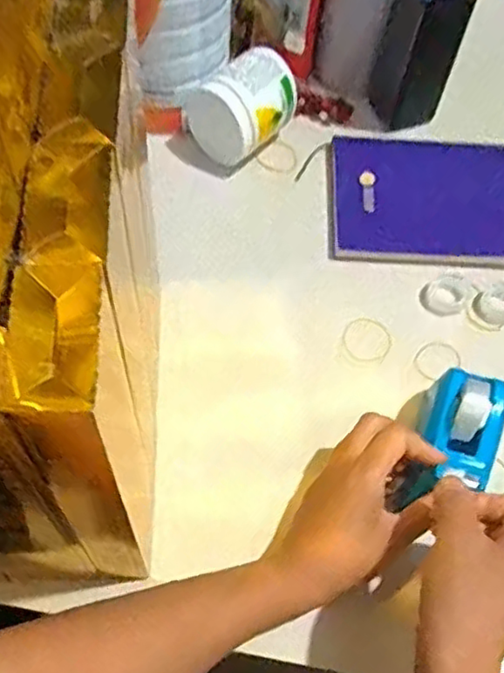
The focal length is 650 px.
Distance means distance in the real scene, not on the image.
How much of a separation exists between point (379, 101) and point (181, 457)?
0.423 meters

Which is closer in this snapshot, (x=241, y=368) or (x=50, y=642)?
(x=50, y=642)

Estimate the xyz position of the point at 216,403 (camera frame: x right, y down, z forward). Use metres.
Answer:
(-0.031, 0.061, 0.539)

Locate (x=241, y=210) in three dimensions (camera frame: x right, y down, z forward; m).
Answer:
(-0.014, -0.110, 0.669)

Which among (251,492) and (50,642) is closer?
(50,642)

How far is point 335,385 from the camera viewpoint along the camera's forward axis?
563mm

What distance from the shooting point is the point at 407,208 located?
0.668 metres

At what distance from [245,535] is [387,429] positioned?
0.130 metres

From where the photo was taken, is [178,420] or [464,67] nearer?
[178,420]

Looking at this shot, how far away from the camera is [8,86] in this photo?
0.932ft

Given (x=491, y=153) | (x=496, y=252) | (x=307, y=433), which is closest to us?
(x=307, y=433)

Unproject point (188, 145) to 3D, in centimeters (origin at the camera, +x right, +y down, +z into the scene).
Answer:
(-6.6, -17.4, 69.0)

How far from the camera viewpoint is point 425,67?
27.26 inches

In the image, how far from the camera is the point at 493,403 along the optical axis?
19.07 inches

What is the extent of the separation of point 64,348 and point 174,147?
1.640ft

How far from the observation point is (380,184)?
2.228 ft

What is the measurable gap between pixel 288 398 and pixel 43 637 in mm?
306

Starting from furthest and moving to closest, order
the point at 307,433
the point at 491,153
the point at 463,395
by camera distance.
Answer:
the point at 491,153
the point at 307,433
the point at 463,395

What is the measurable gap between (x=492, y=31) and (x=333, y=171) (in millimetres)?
273

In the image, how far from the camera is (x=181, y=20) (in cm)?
62.8

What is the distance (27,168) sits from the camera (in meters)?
0.302

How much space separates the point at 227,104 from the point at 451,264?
24.8 centimetres

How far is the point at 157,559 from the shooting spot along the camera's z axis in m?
0.445
